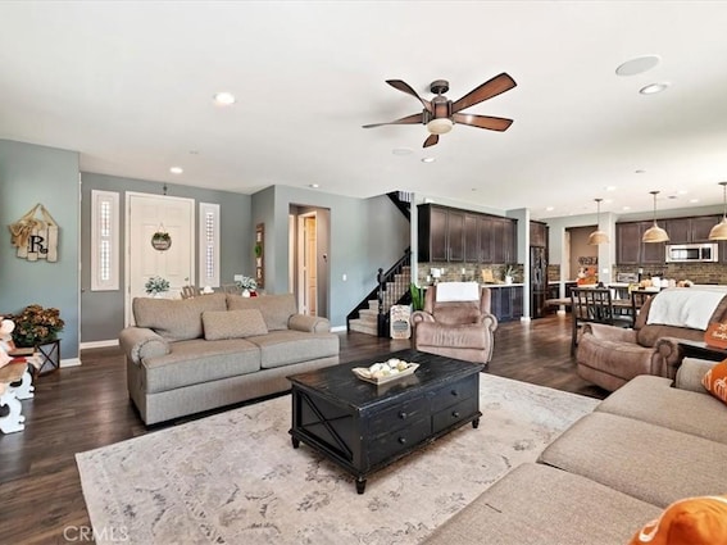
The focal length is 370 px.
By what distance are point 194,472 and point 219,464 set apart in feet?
0.48

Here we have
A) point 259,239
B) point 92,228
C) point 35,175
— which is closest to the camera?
point 35,175

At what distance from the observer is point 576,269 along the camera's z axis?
11329 mm

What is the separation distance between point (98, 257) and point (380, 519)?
6023mm

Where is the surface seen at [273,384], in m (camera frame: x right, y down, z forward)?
(-0.84, 1.05, 3.49)

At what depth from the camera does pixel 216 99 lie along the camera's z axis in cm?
320

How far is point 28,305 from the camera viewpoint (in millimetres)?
4382

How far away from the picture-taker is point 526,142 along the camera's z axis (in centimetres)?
420

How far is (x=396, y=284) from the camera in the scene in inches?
294

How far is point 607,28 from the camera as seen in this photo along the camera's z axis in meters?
2.22

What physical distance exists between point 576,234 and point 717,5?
1037 cm

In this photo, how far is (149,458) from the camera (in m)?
2.39

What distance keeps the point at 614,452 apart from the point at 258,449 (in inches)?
80.4

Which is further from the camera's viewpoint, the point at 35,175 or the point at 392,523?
the point at 35,175

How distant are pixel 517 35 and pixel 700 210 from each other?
359 inches

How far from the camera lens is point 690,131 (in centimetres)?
384

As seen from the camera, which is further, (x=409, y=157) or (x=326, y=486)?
(x=409, y=157)

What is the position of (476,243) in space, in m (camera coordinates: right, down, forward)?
(2.54, -0.66, 8.26)

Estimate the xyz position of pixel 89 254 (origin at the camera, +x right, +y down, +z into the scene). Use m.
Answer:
(-4.22, -0.28, 5.77)

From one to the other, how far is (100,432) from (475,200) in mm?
7397

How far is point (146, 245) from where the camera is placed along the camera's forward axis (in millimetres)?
6245

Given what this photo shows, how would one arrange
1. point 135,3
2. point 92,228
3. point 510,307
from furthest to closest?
point 510,307, point 92,228, point 135,3

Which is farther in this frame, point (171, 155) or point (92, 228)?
point (92, 228)
